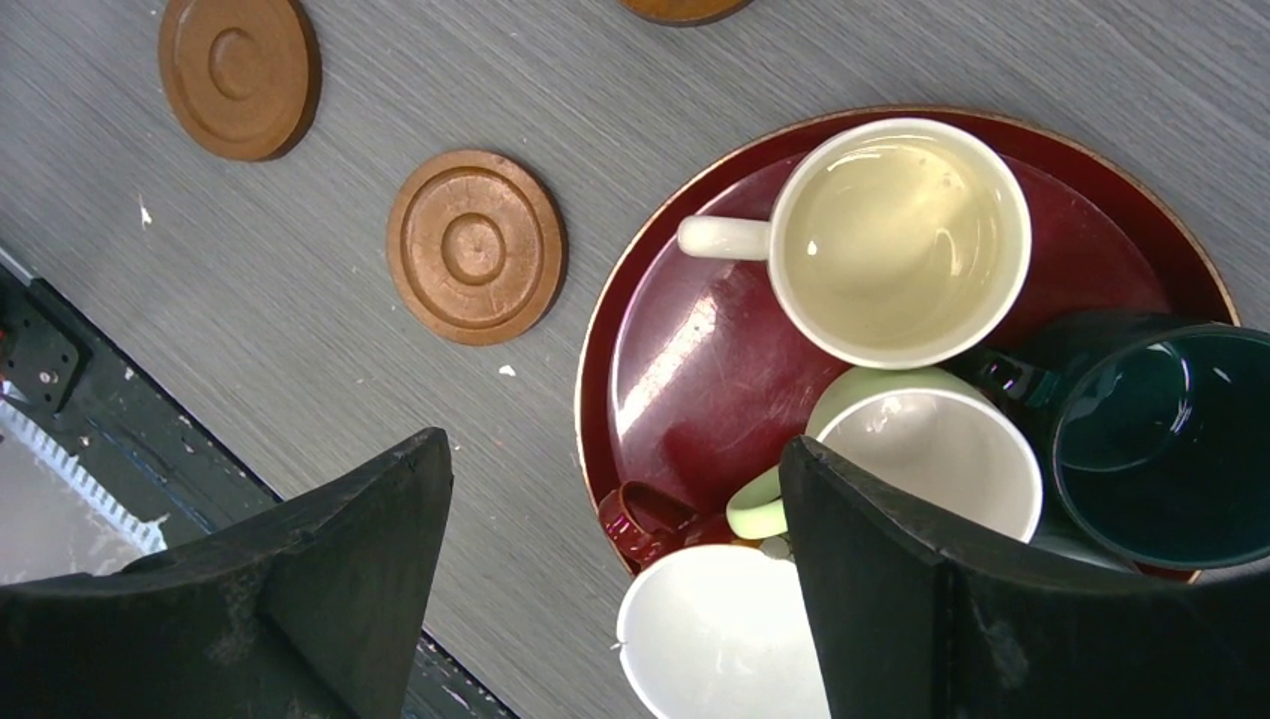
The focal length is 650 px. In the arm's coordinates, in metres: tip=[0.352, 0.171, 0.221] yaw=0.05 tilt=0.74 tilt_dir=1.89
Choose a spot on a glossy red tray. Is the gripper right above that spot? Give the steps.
Glossy red tray: at (703, 375)
Spot straight below the gripper: (713, 339)
Gap right in the image: about -0.006 m
Gap up in the image: about -0.020 m
Image right, in the arm's axes = (cos(yaw), sin(yaw)) = (cos(0.05), sin(0.05)) = (0.999, 0.050)
Image up, in the arm's axes = (-sin(yaw), cos(yaw)) = (-0.050, 0.999)
Move = gap right * image right + gap up * image up = -0.006 * (0.999, 0.050) + (-0.020) * (-0.050, 0.999) = (-0.005, -0.020) m
Target = tip + move = (0.352, 0.171) + (-0.005, -0.020) = (0.347, 0.151) m
Length of the move = sqrt((-0.005)^2 + (-0.020)^2) = 0.021 m
Lined up (within 0.02 m)? 0.021 >= 0.02, so no
